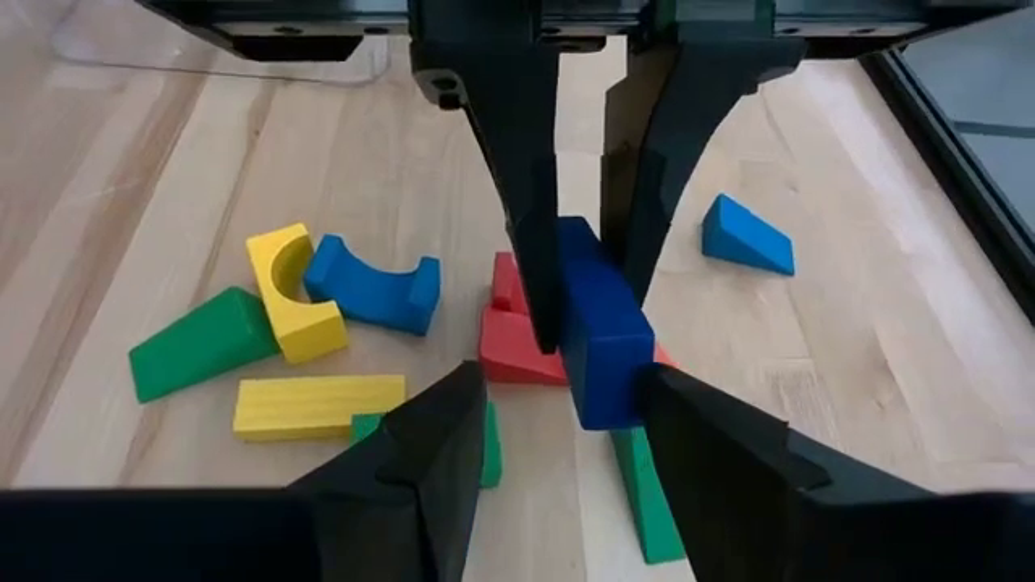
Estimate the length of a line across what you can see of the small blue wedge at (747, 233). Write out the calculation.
Physical size: about 5.9 cm
Edge pixels: (702, 222), (792, 244)
Apparent size = sqrt((792 - 702)^2 + (244 - 222)^2) = 93 px
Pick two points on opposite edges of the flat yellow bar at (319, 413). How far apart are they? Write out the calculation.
Physical size: about 2.7 cm
Edge pixels: (318, 375), (321, 437)
Apparent size = sqrt((321 - 318)^2 + (437 - 375)^2) = 62 px
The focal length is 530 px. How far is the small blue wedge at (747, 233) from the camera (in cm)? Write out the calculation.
Distance from the camera = focal length * physical size / apparent size = 530 * 5.9 / 93 = 33.6 cm
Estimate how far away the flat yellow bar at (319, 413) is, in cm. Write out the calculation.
Distance from the camera = focal length * physical size / apparent size = 530 * 2.7 / 62 = 23.1 cm
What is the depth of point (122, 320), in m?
0.253
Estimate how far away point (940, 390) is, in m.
0.290
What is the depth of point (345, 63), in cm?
38.5
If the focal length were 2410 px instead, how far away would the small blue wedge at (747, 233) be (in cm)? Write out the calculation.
Distance from the camera = focal length * physical size / apparent size = 2410 * 5.9 / 93 = 152.9 cm
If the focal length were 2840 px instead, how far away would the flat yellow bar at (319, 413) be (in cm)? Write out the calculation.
Distance from the camera = focal length * physical size / apparent size = 2840 * 2.7 / 62 = 123.7 cm
